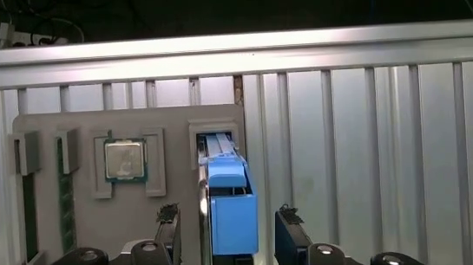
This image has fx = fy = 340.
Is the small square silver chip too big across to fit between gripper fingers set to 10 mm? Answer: Yes
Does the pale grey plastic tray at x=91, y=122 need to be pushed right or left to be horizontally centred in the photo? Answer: right
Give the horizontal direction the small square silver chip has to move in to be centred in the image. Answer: right
